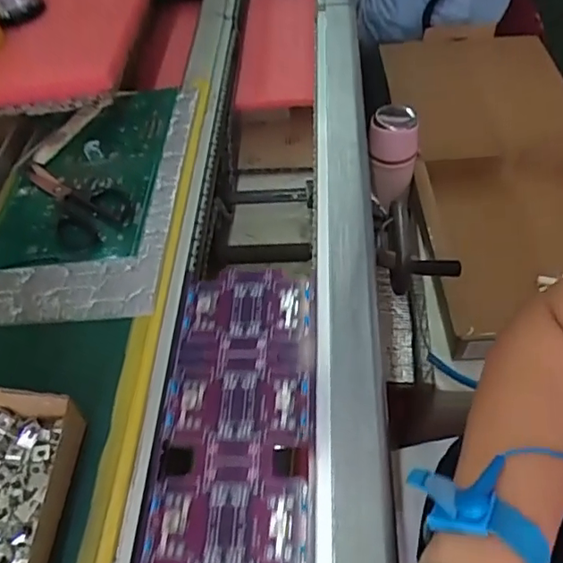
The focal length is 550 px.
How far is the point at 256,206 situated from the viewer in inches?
25.14

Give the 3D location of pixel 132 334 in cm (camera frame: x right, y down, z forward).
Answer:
(-11.8, 4.2, 43.6)

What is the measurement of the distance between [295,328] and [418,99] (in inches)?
33.50

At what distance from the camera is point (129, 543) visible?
13.74 inches

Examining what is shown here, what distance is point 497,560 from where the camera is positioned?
266 mm

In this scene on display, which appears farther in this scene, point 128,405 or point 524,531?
point 128,405

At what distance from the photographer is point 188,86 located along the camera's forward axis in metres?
0.625

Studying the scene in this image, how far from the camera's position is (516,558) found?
0.870ft

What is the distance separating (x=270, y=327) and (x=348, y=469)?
128mm

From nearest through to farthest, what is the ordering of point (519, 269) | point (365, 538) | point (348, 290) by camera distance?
point (365, 538) < point (348, 290) < point (519, 269)

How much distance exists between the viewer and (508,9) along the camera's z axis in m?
1.078

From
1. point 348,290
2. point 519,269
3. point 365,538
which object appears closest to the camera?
point 365,538

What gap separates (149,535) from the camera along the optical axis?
0.349 m

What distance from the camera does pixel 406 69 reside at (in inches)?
40.38

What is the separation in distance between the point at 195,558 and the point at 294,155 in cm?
49.6

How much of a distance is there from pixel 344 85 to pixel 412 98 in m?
0.556

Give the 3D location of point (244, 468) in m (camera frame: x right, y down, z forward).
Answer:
(-0.025, 0.126, 0.371)

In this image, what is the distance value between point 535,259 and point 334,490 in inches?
23.46

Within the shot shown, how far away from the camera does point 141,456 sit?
0.383 meters

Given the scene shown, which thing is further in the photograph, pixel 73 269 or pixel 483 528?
pixel 73 269

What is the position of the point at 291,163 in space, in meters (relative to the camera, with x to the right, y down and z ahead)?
(0.013, -0.149, 0.693)

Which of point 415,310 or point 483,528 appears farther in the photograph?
point 415,310

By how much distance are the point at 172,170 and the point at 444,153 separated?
91.3cm
